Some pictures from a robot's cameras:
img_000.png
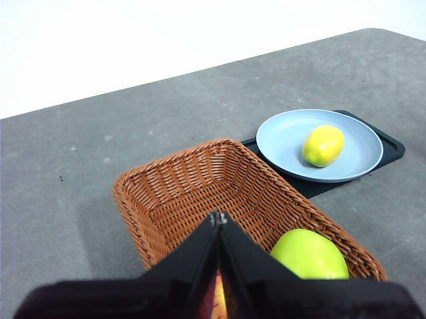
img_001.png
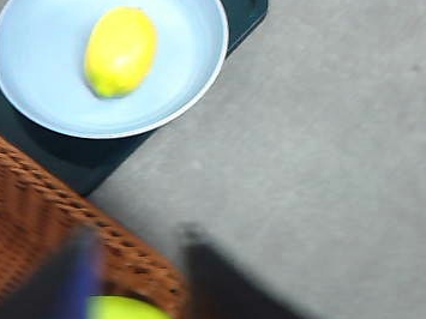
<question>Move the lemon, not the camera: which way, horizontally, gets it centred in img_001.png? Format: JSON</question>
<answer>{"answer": "right"}</answer>
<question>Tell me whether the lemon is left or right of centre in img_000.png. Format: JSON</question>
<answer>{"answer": "right"}</answer>
